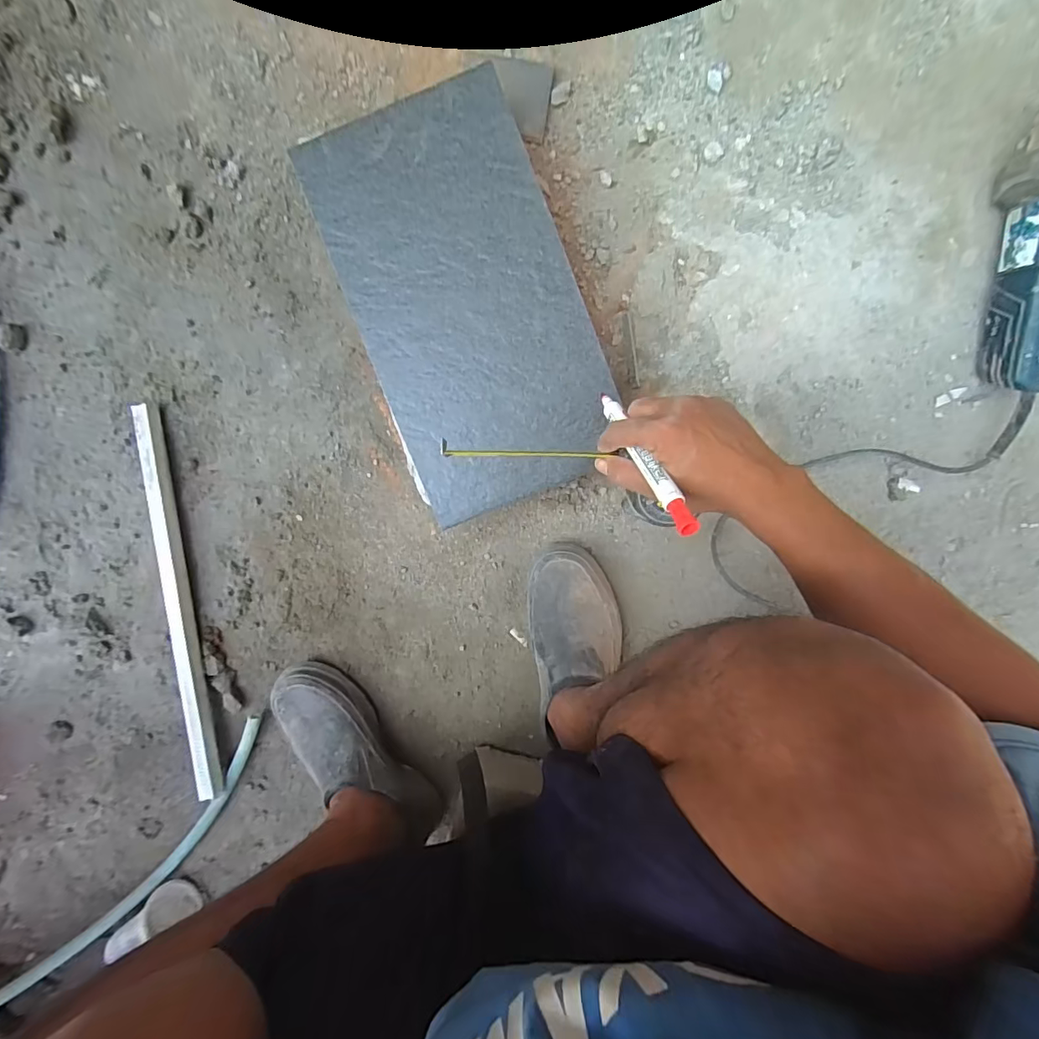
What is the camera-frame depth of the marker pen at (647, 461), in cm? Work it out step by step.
Edges: (606, 395), (692, 535)
Actual span across the view: about 12.6 cm
Apparent span = sqrt((692 - 606)^2 + (535 - 395)^2) = 164 px
Focal length: about 490 px
Distance from the camera = focal length * actual span / apparent span = 490 * 12.6 / 164 = 37.6 cm
